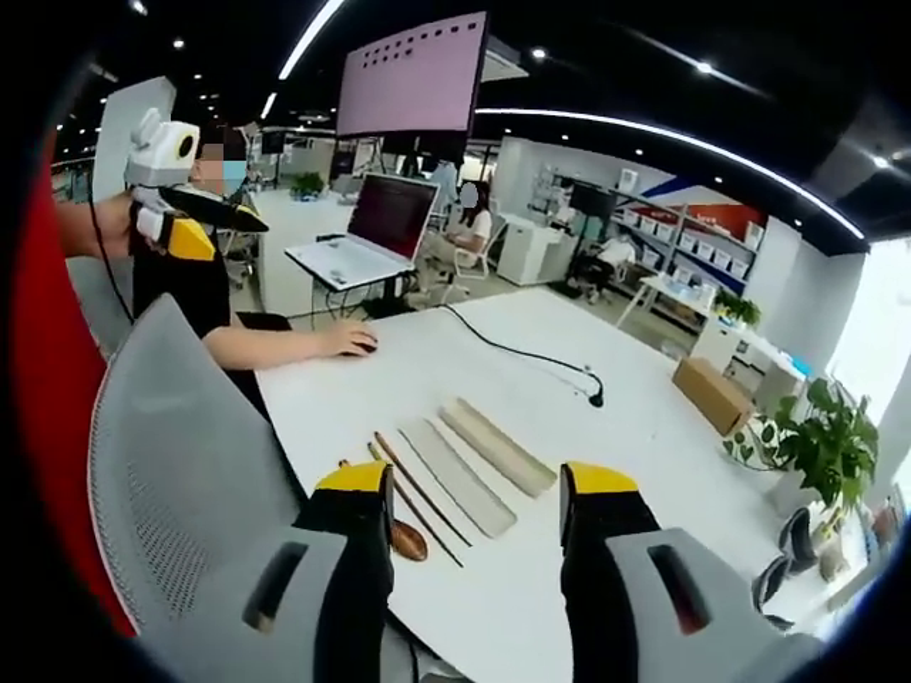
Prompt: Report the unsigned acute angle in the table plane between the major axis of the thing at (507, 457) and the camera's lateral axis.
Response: 47°

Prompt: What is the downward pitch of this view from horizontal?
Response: 30°

